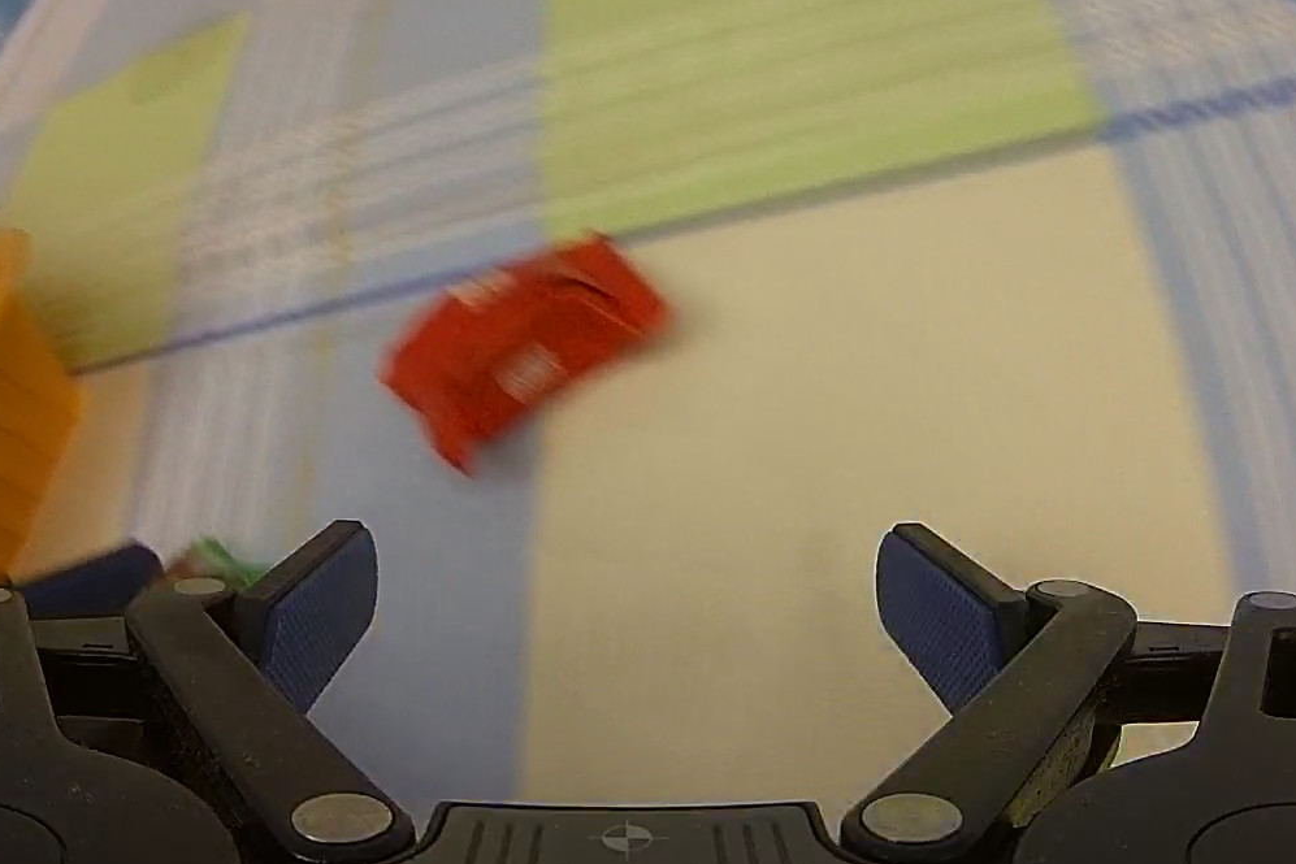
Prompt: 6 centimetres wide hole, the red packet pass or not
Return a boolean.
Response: true

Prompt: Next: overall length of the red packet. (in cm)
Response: 6.2

